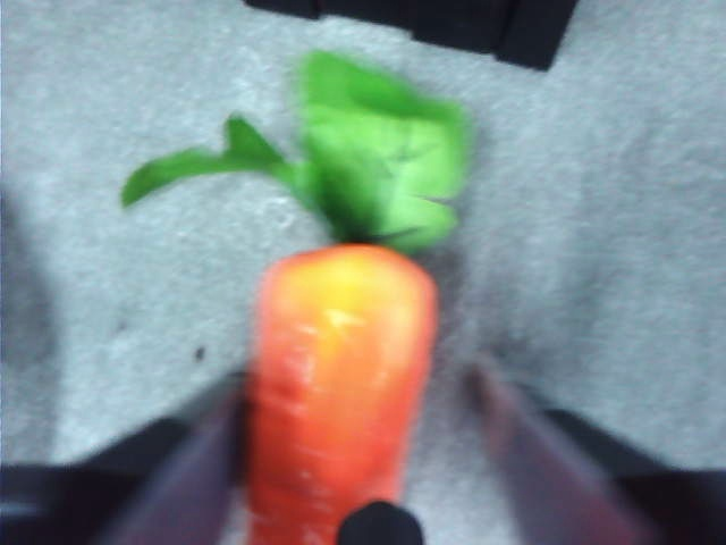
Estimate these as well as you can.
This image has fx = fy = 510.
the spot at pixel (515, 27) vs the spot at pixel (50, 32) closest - the spot at pixel (515, 27)
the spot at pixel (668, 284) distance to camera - 0.136m
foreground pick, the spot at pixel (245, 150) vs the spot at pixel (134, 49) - the spot at pixel (245, 150)
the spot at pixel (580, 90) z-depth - 0.148m
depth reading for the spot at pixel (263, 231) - 0.148m
